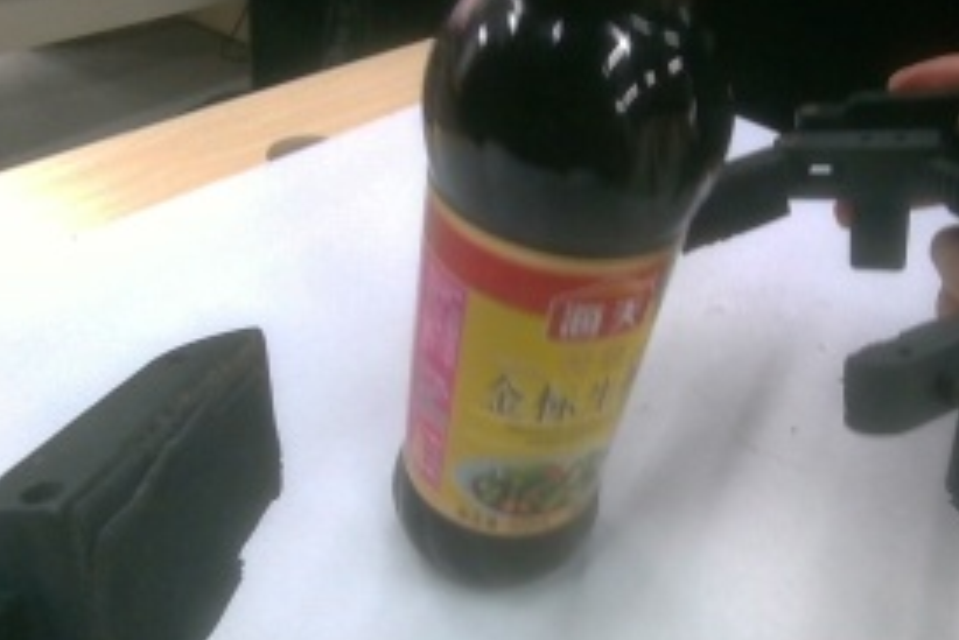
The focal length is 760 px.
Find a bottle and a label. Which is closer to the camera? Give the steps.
Bottle: at (579, 96), depth ~ 13.7 cm
Label: at (537, 320), depth ~ 16.2 cm
Depths: 13.7 < 16.2
Closer to the camera: bottle
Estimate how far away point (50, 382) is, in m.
0.267
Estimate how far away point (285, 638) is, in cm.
21.4
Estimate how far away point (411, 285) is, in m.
0.344
